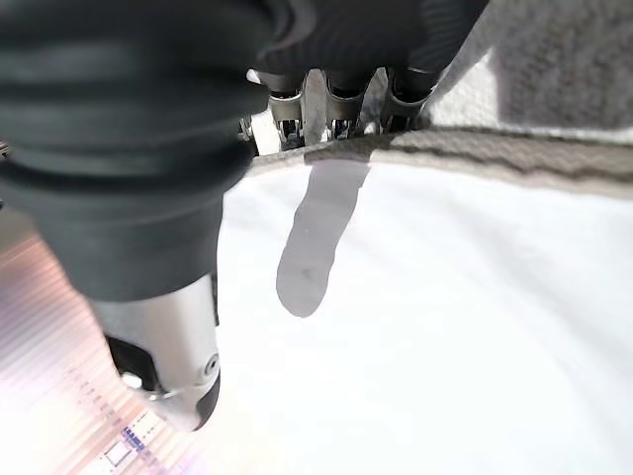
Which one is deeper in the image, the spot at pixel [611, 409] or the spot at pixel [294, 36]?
The spot at pixel [611, 409] lies farther out.
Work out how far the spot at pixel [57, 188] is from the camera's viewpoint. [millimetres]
Close to 50 mm.
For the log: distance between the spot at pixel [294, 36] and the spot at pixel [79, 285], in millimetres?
Around 68 mm, point to point.
